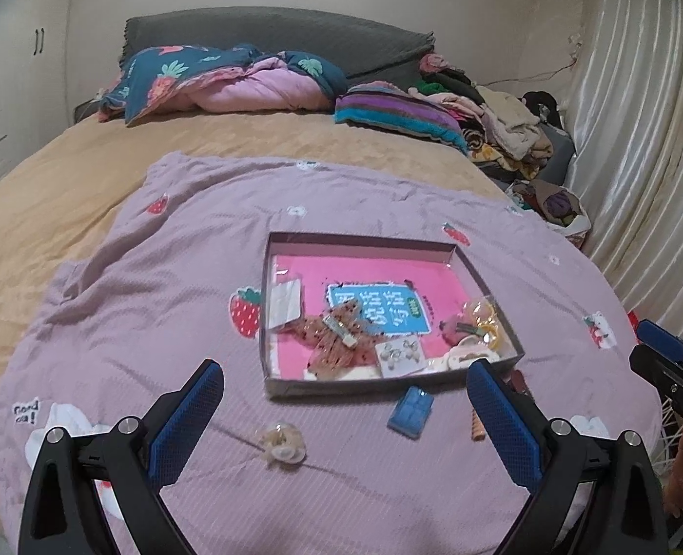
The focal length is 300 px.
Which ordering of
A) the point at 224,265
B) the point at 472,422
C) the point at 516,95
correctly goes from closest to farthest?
1. the point at 472,422
2. the point at 224,265
3. the point at 516,95

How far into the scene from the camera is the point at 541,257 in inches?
23.07

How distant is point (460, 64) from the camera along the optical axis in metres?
1.723

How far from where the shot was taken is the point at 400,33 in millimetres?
1572

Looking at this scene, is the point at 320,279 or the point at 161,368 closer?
the point at 161,368

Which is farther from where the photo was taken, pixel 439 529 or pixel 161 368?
pixel 161 368

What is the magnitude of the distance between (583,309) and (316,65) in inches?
51.39

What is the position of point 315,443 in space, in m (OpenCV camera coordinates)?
(-0.024, 0.150, 0.241)

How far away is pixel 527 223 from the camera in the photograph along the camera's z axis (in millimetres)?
704

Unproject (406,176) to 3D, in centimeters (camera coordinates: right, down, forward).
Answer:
(17.9, -27.8, 78.3)

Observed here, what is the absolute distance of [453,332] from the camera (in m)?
0.346

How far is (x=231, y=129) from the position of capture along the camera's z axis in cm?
90.0

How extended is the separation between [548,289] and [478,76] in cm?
214.6

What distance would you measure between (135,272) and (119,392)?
0.163m

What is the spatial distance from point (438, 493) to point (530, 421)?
0.221 m

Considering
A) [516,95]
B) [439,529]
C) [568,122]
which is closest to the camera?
[439,529]

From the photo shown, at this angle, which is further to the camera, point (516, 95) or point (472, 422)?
point (516, 95)

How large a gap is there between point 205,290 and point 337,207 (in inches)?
11.79

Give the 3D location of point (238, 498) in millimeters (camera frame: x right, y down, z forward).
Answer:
(-86, 182, 188)

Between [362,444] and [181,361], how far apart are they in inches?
7.85

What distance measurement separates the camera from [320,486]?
21.2 cm

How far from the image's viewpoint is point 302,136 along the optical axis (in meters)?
0.907

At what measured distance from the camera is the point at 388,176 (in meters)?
0.725
